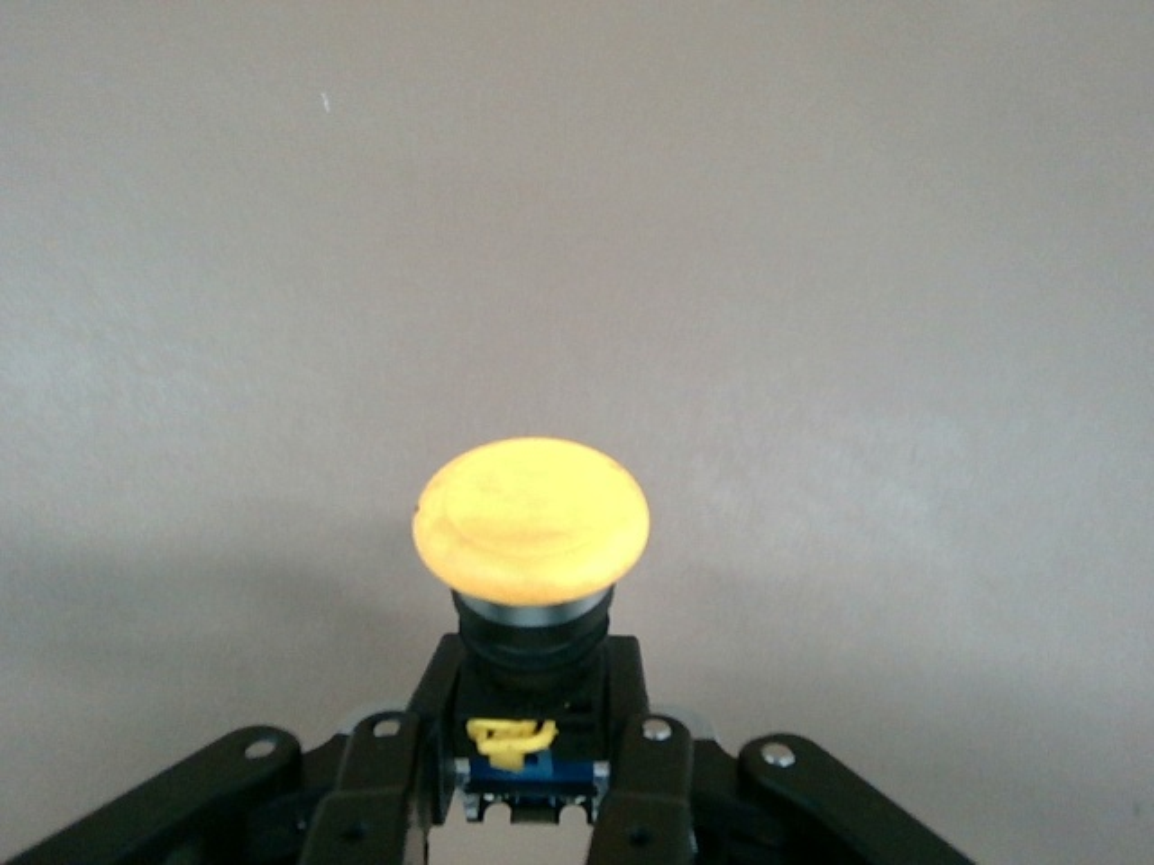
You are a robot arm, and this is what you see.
Q: Tell me how wide the small orange-capped push-button is. [centimetres] Number only.
A: 3.7
